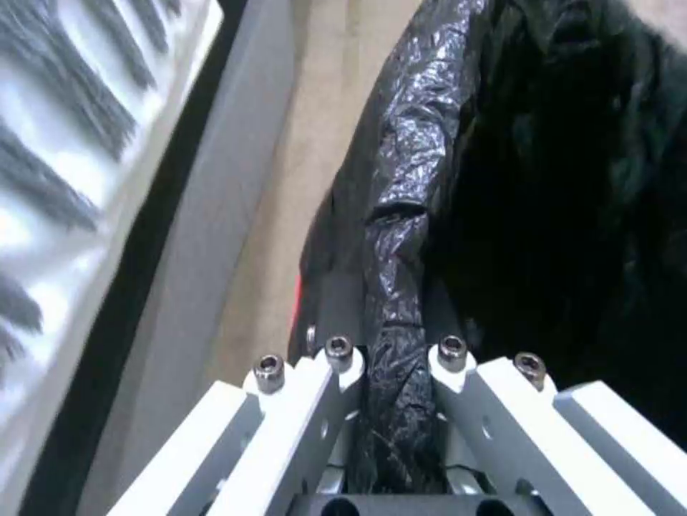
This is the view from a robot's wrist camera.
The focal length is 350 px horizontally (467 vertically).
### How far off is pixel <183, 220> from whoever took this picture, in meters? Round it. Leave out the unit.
0.49

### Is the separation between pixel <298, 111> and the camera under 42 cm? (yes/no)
No.

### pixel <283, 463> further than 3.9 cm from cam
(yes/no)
Yes.

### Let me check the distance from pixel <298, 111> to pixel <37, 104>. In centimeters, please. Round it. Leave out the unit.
63

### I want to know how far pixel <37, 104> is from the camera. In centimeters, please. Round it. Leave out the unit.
23

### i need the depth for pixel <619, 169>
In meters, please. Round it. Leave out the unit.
0.18

